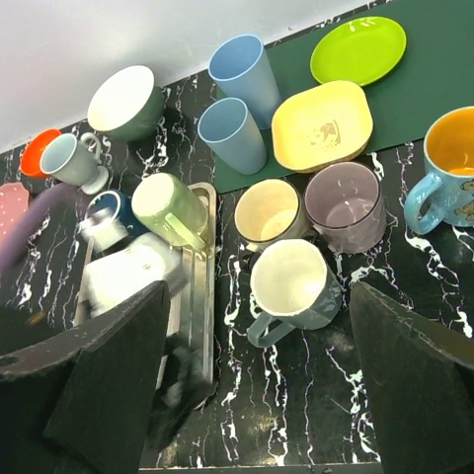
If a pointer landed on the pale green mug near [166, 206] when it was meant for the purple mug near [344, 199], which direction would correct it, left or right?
Right.
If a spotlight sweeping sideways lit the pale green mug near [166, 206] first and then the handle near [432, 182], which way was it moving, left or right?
Right.
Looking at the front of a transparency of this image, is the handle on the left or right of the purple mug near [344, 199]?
Right.
